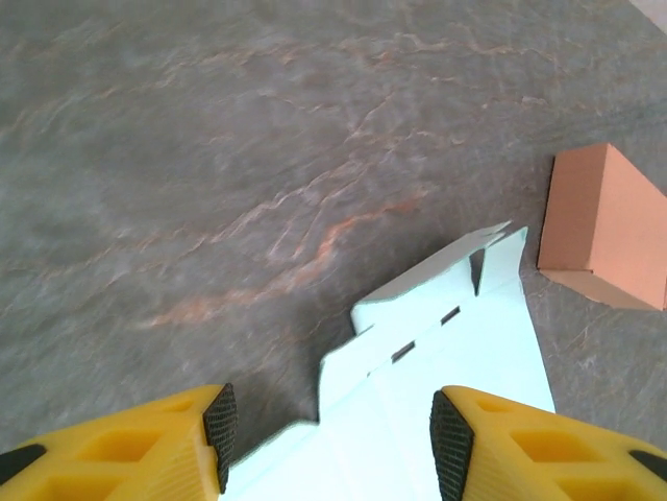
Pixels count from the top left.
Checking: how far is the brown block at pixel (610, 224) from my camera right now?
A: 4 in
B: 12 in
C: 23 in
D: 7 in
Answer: B
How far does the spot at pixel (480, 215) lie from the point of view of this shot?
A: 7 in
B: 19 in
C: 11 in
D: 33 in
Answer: C
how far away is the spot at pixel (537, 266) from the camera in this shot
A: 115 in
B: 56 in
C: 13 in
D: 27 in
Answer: C
